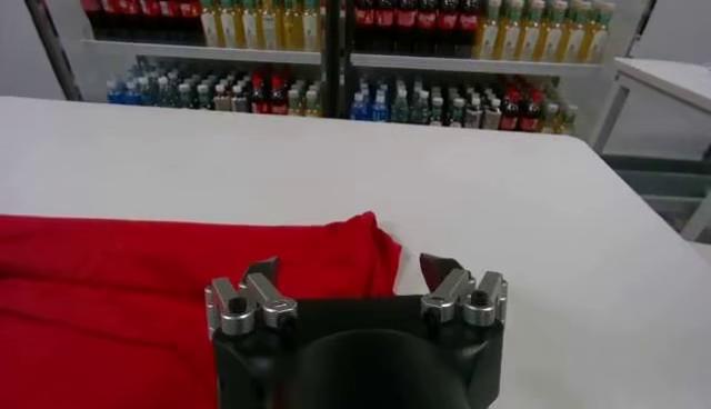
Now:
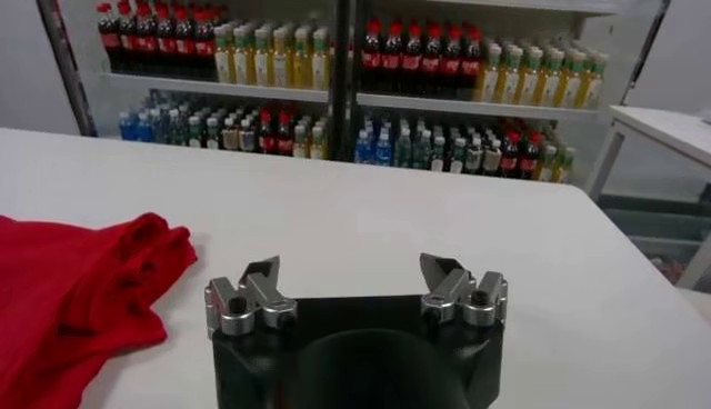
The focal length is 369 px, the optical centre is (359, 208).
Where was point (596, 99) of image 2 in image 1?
[600, 52]
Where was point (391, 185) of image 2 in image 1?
[385, 141]
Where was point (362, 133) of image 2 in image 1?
[358, 96]
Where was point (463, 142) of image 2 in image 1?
[462, 103]
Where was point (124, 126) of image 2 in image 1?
[113, 96]
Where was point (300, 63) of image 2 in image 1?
[291, 23]
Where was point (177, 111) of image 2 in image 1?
[166, 79]
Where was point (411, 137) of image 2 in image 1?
[408, 98]
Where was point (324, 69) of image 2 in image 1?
[316, 28]
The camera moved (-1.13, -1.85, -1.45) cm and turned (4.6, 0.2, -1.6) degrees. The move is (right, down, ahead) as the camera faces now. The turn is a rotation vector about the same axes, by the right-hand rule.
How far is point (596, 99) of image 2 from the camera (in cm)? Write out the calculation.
In image 1: (600, 52)
Lens distortion: small
Corrected for the turn = (600, 52) rotated by (-4.6, -0.2, 1.6) degrees = (595, 93)
Parallax in y = 93 - 99 = -6 px, too small to triangulate
Depth by eye ≈ 132.1 cm
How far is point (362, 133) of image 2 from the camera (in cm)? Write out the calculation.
In image 1: (358, 96)
Lens distortion: small
Corrected for the turn = (358, 96) rotated by (-4.6, -0.2, 1.6) degrees = (359, 128)
Parallax in y = 128 - 133 = -5 px, too small to triangulate
Depth by eye ≈ 145.6 cm
